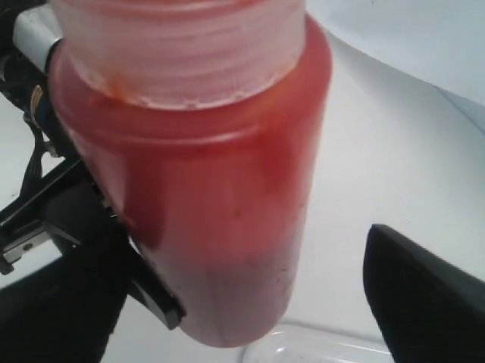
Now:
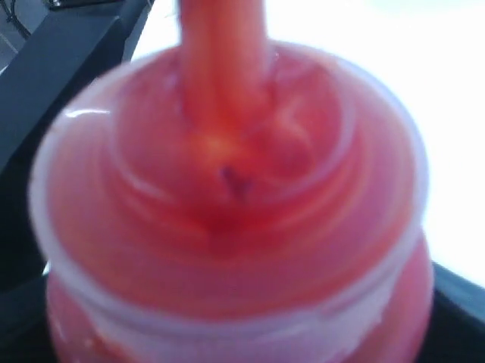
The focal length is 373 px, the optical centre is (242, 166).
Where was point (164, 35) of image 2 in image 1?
out of view
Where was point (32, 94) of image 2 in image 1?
out of view
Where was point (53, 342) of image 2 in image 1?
on the gripper
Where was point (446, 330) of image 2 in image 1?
on the gripper
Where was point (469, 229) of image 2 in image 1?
out of view
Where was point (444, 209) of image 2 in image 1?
out of view
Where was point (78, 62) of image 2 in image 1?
out of view
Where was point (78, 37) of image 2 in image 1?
out of view
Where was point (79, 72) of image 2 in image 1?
out of view
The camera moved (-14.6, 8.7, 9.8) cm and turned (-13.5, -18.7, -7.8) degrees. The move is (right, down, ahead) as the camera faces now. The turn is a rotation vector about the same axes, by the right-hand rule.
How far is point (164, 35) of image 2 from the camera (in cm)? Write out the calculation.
In image 1: out of view, so can't triangulate
Depth by eye ≈ 37.6 cm
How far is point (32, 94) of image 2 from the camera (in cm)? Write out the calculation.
In image 1: out of view, so can't triangulate
Depth by eye ≈ 40.9 cm
